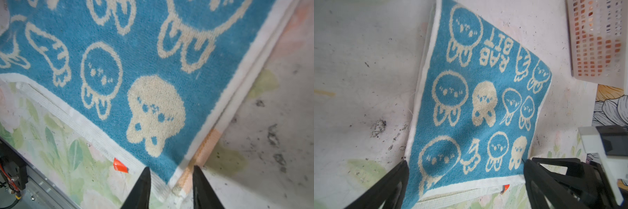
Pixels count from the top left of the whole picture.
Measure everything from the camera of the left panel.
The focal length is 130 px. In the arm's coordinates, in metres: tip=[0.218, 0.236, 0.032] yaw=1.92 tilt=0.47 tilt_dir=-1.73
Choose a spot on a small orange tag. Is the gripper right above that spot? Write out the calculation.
Small orange tag: at (119, 166)
Going straight down, the gripper lands at: (179, 156)
Offset right in the picture: about -0.070 m
Offset up in the picture: about -0.032 m
Picture right, in the arm's axes = (cos(yaw), sin(yaw)) = (cos(1.92), sin(1.92)) = (-0.342, 0.940)
Picture up, in the arm's axes = (-sin(yaw), cos(yaw)) = (-0.940, -0.342)
Move = offset right * picture right + offset up * picture up = -0.070 * (-0.342, 0.940) + (-0.032) * (-0.940, -0.342) = (0.054, -0.055) m
Goal = tip + move = (0.218, 0.236) + (0.054, -0.055) = (0.272, 0.181) m
Distance to move = sqrt(0.054^2 + (-0.055)^2) = 0.077 m
Lined up (within 0.02 m)? 0.077 >= 0.02, so no
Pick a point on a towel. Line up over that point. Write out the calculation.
Towel: at (129, 46)
Going straight down, the gripper lands at: (179, 156)
Offset right in the picture: about -0.039 m
Offset up in the picture: about 0.083 m
Picture right, in the arm's axes = (cos(yaw), sin(yaw)) = (cos(1.92), sin(1.92)) = (-0.342, 0.940)
Picture up, in the arm's axes = (-sin(yaw), cos(yaw)) = (-0.940, -0.342)
Move = offset right * picture right + offset up * picture up = -0.039 * (-0.342, 0.940) + 0.083 * (-0.940, -0.342) = (-0.065, -0.065) m
Goal = tip + move = (0.218, 0.236) + (-0.065, -0.065) = (0.153, 0.171) m
Distance to move = sqrt((-0.065)^2 + (-0.065)^2) = 0.092 m
Already lined up (within 0.02 m)? 0.092 >= 0.02, so no
